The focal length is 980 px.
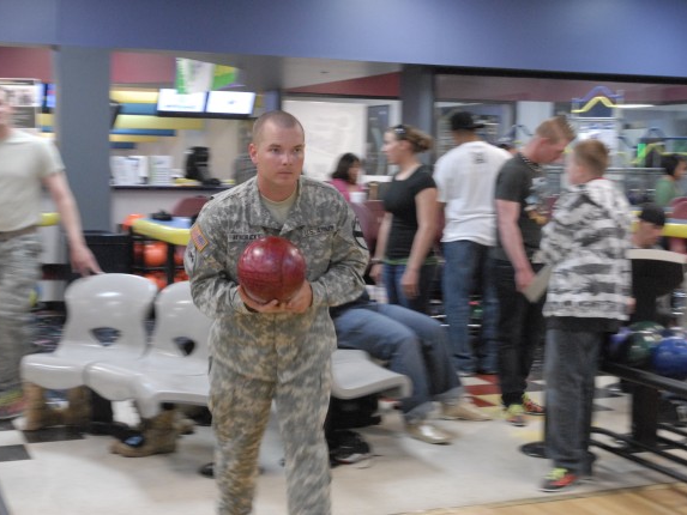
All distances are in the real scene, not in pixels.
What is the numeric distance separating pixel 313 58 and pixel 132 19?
158 cm

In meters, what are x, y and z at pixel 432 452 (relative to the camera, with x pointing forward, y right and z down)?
(4.51, 0.41, 0.90)

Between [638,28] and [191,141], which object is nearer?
[638,28]

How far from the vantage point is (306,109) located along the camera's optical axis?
1309 cm

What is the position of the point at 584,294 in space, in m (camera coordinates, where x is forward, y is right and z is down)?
(3.87, 0.95, 0.14)

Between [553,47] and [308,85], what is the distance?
3.50 m

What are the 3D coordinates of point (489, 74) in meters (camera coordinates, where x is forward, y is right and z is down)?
(9.28, 1.39, -1.73)

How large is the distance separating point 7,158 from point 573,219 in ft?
9.09

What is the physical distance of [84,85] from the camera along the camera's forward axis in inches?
308

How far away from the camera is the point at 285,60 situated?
28.2 ft

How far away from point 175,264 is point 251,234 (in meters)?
5.54

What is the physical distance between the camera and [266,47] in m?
8.37

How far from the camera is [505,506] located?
383 cm

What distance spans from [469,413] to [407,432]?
1.67ft

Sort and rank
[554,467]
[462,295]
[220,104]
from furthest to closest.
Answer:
[220,104]
[462,295]
[554,467]

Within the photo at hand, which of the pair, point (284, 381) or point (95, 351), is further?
point (95, 351)

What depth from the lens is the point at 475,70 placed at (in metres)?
9.14

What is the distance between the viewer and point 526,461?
14.5 feet

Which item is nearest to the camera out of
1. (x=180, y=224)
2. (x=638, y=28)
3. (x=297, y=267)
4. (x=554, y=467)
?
(x=297, y=267)

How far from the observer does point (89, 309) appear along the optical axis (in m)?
4.84

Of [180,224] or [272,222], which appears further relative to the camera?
[180,224]

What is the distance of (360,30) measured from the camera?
866 centimetres

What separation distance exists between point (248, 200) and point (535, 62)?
697 centimetres
